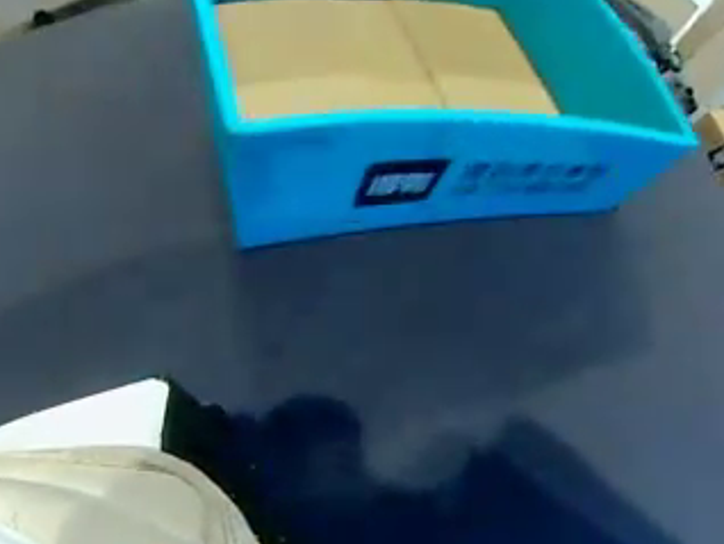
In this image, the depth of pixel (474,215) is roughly 0.392 m.
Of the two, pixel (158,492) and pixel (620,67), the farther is pixel (620,67).
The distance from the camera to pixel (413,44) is 0.468 m.
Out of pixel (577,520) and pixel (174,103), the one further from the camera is pixel (174,103).
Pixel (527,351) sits 0.369 m from the camera.
